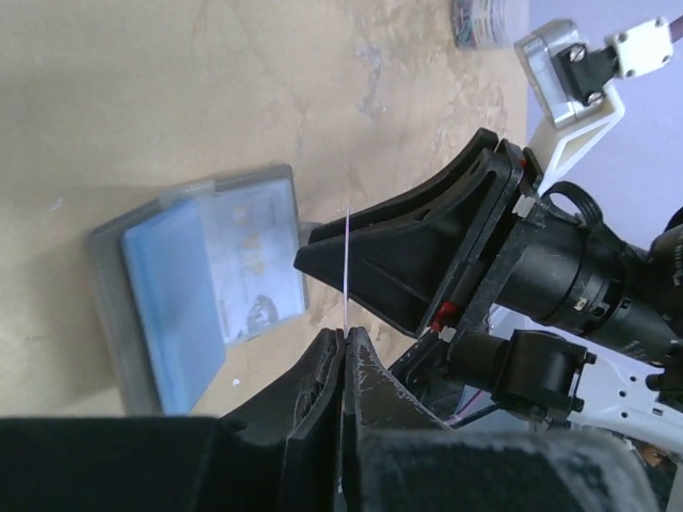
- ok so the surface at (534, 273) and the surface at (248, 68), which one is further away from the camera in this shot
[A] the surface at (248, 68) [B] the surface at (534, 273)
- A
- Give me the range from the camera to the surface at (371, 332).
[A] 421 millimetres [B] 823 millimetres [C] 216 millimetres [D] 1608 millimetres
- A
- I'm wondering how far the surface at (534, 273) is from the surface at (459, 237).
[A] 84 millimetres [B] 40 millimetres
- B
